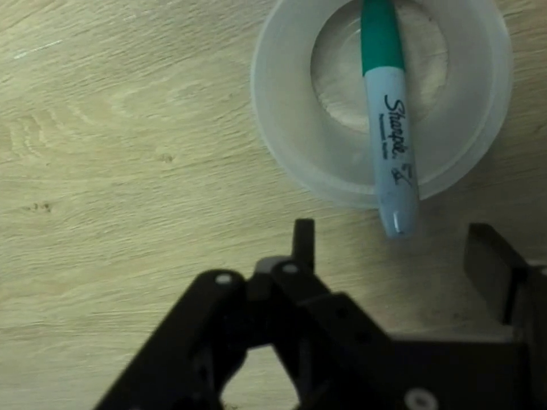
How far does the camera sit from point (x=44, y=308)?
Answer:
About 42.7 centimeters
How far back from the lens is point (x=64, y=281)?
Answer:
About 40.3 centimeters
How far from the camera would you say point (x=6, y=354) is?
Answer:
About 47.4 centimeters
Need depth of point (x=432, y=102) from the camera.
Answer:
About 25.4 centimeters
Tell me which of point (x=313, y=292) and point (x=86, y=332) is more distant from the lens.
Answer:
Point (x=86, y=332)
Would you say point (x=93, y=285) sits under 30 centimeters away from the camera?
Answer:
Nope
